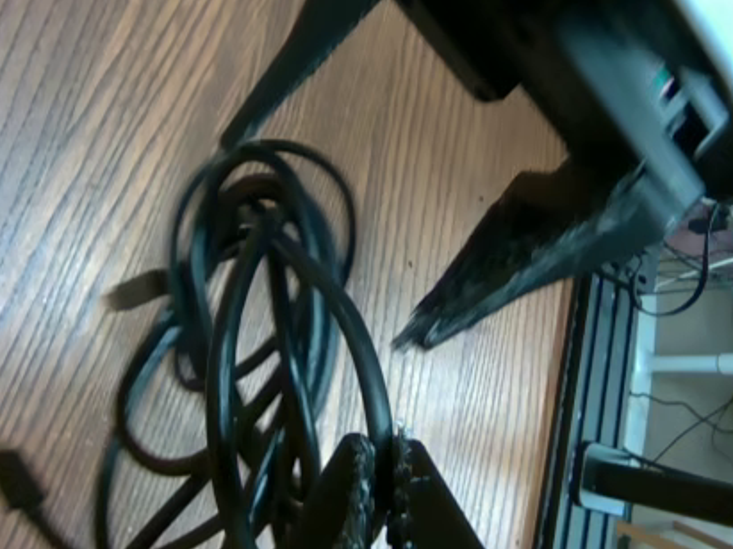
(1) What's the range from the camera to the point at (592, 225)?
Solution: About 15.1 cm
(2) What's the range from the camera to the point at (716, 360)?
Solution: About 155.3 cm
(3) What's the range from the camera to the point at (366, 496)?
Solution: About 7.5 cm
